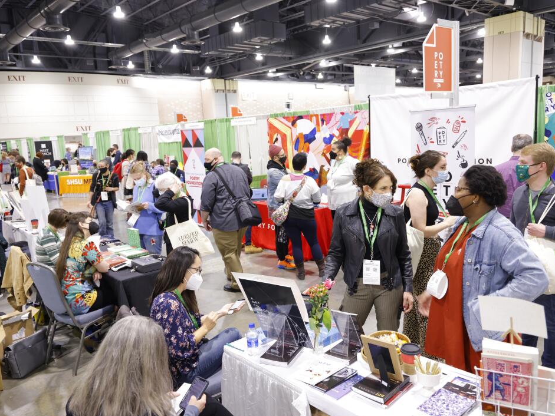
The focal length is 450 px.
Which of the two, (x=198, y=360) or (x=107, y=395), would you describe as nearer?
(x=107, y=395)

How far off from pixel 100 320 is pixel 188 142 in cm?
488

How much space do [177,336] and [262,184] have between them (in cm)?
642

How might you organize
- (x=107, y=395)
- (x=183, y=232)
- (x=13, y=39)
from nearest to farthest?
(x=107, y=395), (x=183, y=232), (x=13, y=39)

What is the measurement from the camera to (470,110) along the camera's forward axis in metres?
3.63

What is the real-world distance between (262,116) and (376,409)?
689 cm

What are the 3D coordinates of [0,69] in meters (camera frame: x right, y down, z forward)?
(-9.38, -4.68, 15.16)

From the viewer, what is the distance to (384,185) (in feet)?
7.63

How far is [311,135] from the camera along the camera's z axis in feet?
23.8

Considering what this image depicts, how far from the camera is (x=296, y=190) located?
186 inches

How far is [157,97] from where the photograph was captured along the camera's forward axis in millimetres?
18500

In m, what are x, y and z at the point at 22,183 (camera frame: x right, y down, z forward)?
(-4.00, -0.38, 6.99)

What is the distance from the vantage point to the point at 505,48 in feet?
28.3

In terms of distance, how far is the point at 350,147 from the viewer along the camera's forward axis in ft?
22.0

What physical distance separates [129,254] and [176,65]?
594 inches

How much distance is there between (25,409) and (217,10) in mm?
8741

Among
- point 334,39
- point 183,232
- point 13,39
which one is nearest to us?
point 183,232

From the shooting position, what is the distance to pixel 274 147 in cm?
514

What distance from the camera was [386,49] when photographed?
47.7 ft

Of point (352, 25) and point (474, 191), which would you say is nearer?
point (474, 191)

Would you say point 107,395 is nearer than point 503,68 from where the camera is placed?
Yes

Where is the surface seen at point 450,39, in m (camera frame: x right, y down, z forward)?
(1.40, -1.37, 3.65)

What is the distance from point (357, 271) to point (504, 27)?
831cm
